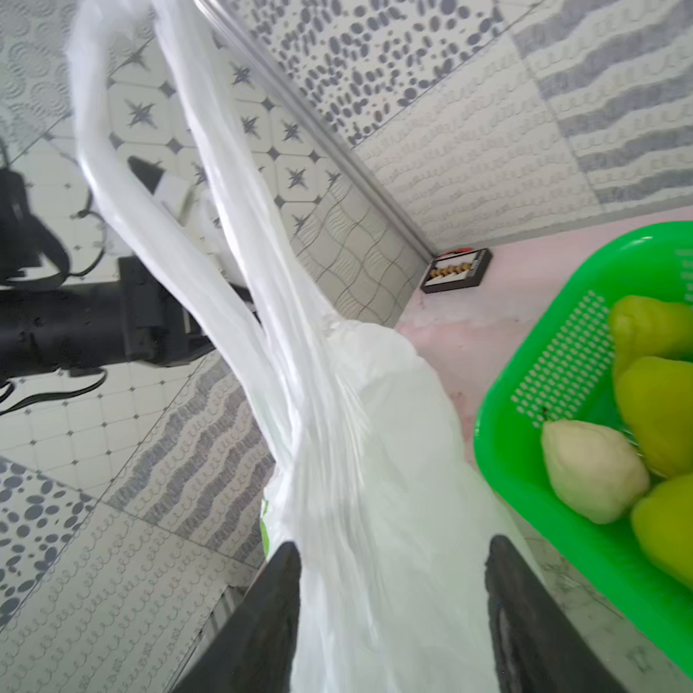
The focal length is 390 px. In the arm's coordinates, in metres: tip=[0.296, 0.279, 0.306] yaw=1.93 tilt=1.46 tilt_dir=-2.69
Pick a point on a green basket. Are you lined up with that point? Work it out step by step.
Green basket: at (529, 384)
Spot straight below the gripper: below the picture
Offset right in the picture ≈ 0.003 m
Offset up in the picture ≈ 0.235 m
Picture right, in the arm's axes = (cos(yaw), sin(yaw)) = (cos(1.93), sin(1.93)) = (-0.352, 0.936)
Picture up, in the arm's axes = (-sin(yaw), cos(yaw)) = (-0.936, -0.352)
Move = offset right × picture right + offset up × picture up = 0.003 × (-0.352, 0.936) + 0.235 × (-0.936, -0.352) = (-0.221, -0.080) m
New position = tip + move = (0.296, 0.279) + (-0.221, -0.080) = (0.075, 0.199) m
Distance to move = √((-0.221)² + (-0.080)²) = 0.235 m
Lined up (within 0.02 m)? 0.235 ≥ 0.02, so no
